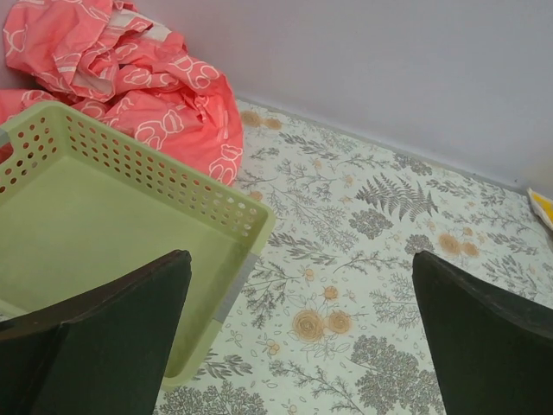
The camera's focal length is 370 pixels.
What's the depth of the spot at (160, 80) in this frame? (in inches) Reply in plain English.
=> The spot at (160, 80) is at a depth of 19.3 inches.
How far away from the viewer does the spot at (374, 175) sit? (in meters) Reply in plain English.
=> From the viewpoint of this photo, the spot at (374, 175) is 0.629 meters away.
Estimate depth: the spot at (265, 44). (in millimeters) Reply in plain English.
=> Relative to the camera, the spot at (265, 44) sits at a depth of 592 millimeters.
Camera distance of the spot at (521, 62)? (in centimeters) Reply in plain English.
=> The z-distance from the camera to the spot at (521, 62) is 53.8 centimeters.
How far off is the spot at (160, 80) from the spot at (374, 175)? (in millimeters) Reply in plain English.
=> From the spot at (374, 175) to the spot at (160, 80) it is 363 millimeters.
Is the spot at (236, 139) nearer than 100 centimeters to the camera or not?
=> Yes.
